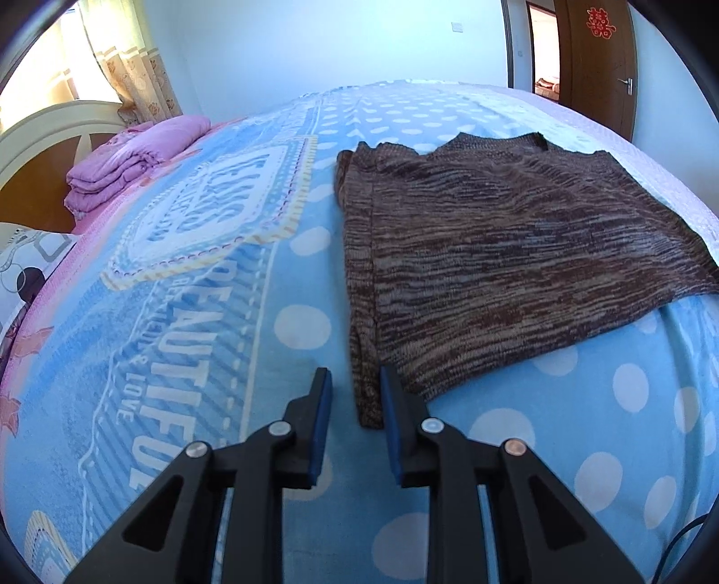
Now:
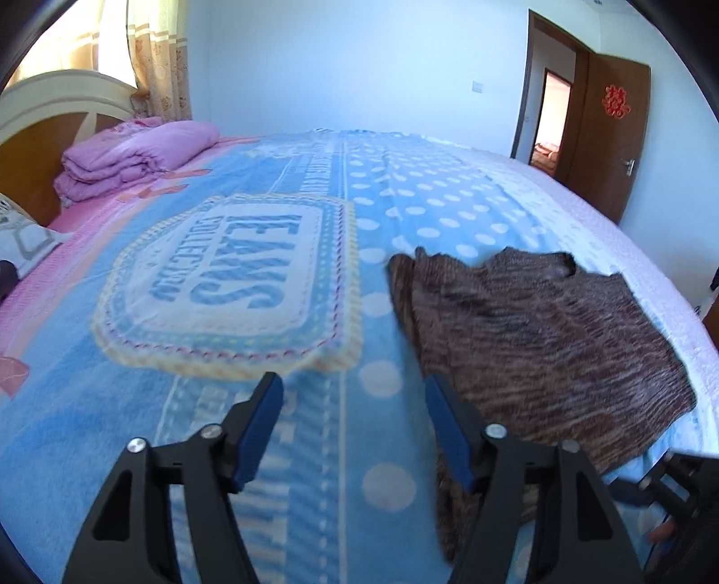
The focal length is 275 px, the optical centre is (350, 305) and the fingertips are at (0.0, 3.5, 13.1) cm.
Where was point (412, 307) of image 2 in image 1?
[344, 183]
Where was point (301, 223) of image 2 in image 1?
[268, 159]
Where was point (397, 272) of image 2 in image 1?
[339, 165]
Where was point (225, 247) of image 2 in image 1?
[206, 192]
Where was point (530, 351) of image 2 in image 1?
[478, 202]
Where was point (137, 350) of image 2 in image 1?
[133, 276]
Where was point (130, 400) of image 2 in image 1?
[122, 308]
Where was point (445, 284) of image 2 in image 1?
[380, 161]
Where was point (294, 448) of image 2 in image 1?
[227, 303]
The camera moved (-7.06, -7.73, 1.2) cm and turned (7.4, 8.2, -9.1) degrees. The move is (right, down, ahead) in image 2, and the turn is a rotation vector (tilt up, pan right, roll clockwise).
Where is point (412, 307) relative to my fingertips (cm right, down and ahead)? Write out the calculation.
Same point in image 1: (344, 183)
Lens distortion: small
Without the rotation = (344, 183) rotated by (-7.4, -8.2, 9.1) degrees = (322, 220)
Shift in x = 322 - 412 = -90 px
Pixels from centre = 322 - 350 = -28 px
Depth = (focal length * move right - pixels from centre * move ahead) / shift = (275 * (-7.06) - (-28) * 1.2) / (-90) = (-1941.5 - (-33.6)) / (-90) = -1907.9 / (-90) = 21.2 cm
Right of the camera = (x - centre x) * depth / focal length = (412 - 350) * 21.2 / 275 = 4.8 cm
Down from the camera = (y - centre y) * depth / focal length = (307 - 305) * 21.2 / 275 = 0.2 cm
From the fingertips = (right, down, depth) - fingertips = (4.8, 0.2, 21.2) - (0.0, 3.5, 13.1) = (4.8, -3.3, 8.1) cm
Is that point where the fingertips would close? no
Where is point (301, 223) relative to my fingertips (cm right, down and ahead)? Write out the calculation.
Same point in image 1: (268, 159)
Lens distortion: too large to triangulate
Depth by eye ≈ 32.6 cm
Right of the camera ≈ -6.1 cm
Down from the camera ≈ -10.2 cm
From the fingertips = (right, down, depth) - fingertips = (-6.1, -10.2, 32.6) - (0.0, 3.5, 13.1) = (-6.1, -13.7, 19.5) cm
Is that point where the fingertips would close? no
